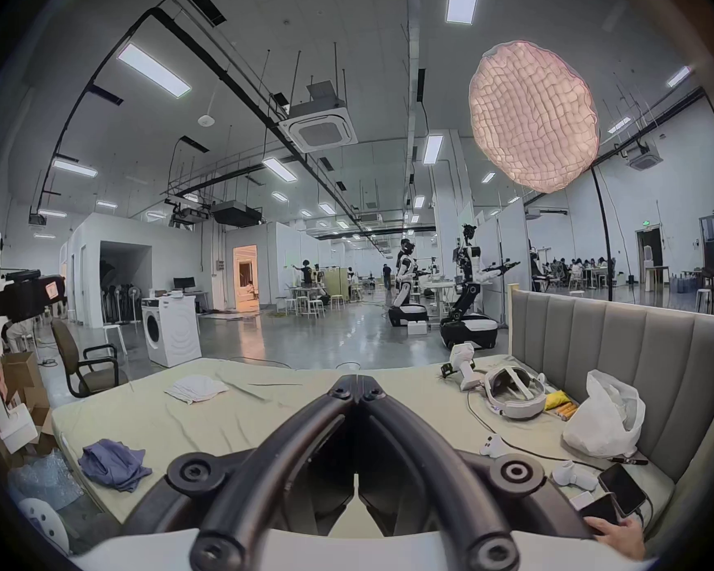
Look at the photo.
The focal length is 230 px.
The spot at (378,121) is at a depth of 5.30 metres.
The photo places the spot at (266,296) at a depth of 7.40 metres.
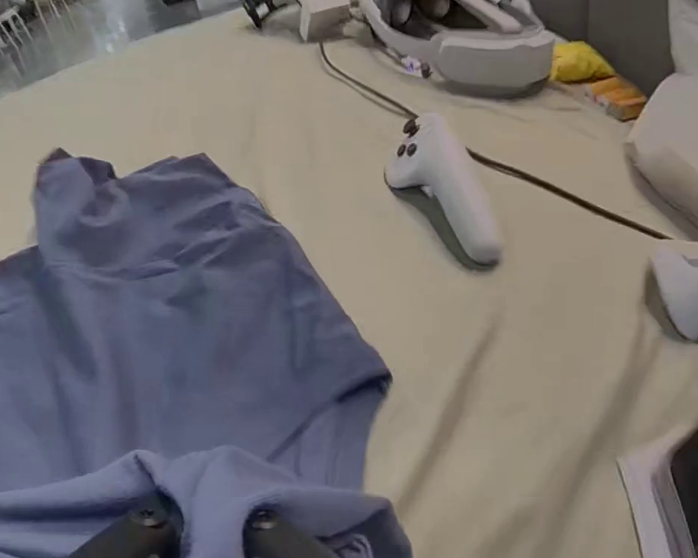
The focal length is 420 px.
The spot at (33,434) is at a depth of 0.19 metres.
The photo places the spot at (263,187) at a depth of 0.34 metres.
